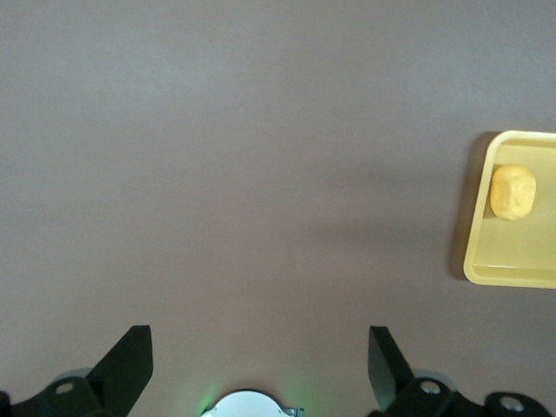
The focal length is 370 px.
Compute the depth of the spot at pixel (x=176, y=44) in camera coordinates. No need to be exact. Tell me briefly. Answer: The depth is 0.56 meters.
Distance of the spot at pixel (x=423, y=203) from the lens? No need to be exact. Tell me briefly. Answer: 0.61 meters.
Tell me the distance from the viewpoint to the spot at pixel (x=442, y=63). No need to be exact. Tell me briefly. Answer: That's 0.56 meters.
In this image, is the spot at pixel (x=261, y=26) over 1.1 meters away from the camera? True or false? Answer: False
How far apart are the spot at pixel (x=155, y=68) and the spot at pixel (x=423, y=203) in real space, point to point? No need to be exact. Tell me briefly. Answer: I get 0.48 meters.
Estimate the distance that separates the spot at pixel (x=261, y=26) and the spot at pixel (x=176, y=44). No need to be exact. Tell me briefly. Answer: I get 0.13 meters.
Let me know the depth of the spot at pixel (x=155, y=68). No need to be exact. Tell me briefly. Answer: The spot at pixel (x=155, y=68) sits about 0.57 meters away.
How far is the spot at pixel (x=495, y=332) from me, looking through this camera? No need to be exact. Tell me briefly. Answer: Roughly 0.67 meters.
